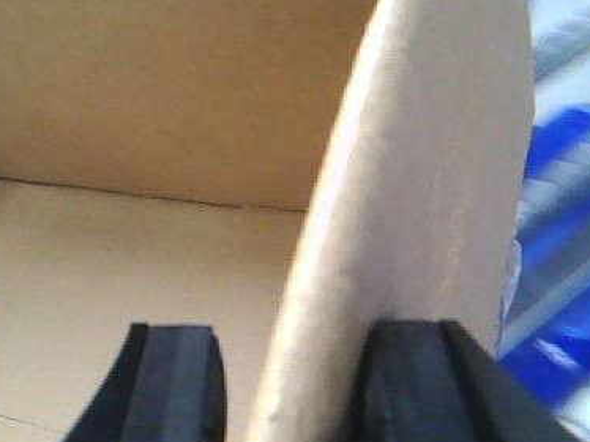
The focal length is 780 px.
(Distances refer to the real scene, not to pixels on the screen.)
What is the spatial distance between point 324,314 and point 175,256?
276mm

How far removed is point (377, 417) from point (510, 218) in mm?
199

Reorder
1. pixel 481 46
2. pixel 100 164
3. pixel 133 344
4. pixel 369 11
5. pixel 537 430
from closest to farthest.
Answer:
1. pixel 537 430
2. pixel 133 344
3. pixel 481 46
4. pixel 369 11
5. pixel 100 164

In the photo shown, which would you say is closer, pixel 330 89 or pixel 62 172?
pixel 330 89

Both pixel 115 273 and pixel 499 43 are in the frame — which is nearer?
pixel 499 43

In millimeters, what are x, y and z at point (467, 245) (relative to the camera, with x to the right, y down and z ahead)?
(42, 6, 190)

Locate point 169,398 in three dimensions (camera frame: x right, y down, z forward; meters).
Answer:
(-0.015, 0.021, 0.093)

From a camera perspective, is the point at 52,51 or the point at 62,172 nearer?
the point at 52,51

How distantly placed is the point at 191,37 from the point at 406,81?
14.7cm

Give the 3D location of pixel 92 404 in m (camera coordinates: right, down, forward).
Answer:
(-0.024, 0.022, 0.094)

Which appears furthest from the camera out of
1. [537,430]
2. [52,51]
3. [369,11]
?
[52,51]

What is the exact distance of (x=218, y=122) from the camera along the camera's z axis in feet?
0.999

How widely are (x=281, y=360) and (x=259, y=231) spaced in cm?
27.2

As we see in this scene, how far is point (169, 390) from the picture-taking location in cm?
9.5

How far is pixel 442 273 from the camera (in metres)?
0.160

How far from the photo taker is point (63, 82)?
1.011ft

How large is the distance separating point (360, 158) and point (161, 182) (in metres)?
0.267

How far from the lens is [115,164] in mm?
360

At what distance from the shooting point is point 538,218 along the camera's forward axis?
25.05 inches

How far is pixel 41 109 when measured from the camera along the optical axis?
13.13 inches

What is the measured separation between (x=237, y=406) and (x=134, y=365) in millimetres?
243

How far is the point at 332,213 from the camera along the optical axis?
0.103m

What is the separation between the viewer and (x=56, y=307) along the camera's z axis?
375mm
